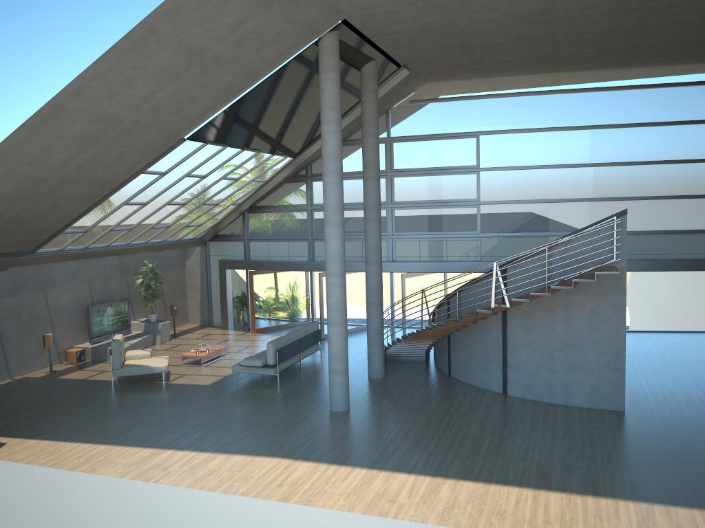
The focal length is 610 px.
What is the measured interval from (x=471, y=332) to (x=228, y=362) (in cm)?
630

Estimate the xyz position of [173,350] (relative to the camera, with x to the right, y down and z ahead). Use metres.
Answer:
(-5.01, 2.41, 17.04)

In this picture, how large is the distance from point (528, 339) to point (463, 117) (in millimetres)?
7210

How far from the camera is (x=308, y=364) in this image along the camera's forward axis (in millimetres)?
15001

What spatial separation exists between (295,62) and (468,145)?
22.1 ft

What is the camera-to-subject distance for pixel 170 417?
11.3m

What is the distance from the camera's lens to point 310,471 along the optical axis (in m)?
8.79

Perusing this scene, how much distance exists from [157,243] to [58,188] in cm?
630

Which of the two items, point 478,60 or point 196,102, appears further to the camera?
point 478,60

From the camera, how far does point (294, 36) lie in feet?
34.1

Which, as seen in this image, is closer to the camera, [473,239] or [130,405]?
[130,405]

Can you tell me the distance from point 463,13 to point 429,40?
1.68 meters

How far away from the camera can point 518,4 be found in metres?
10.3

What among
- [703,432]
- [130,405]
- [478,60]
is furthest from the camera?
[478,60]

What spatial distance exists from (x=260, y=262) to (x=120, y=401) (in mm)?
7293

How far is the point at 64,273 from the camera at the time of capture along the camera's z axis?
15.9 m

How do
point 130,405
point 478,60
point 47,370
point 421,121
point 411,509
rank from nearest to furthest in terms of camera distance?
1. point 411,509
2. point 130,405
3. point 478,60
4. point 47,370
5. point 421,121

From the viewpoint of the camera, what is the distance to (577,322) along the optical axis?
11.2 metres

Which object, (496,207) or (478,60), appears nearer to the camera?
(478,60)

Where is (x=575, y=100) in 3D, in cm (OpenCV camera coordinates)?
(579, -424, 1582)

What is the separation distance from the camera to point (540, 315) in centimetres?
1151

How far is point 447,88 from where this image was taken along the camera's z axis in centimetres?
1726

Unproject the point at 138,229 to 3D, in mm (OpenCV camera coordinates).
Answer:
(-5528, -881, 15787)
